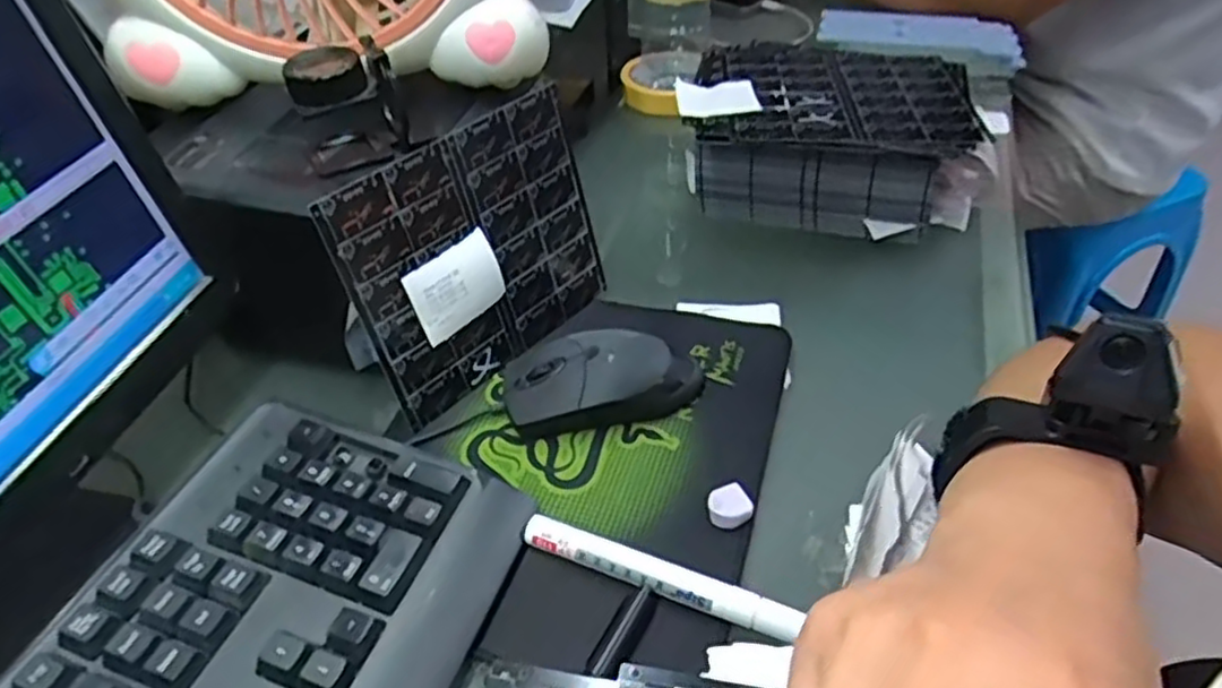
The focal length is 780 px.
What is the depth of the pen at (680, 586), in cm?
36.0
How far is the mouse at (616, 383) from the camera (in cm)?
45.2
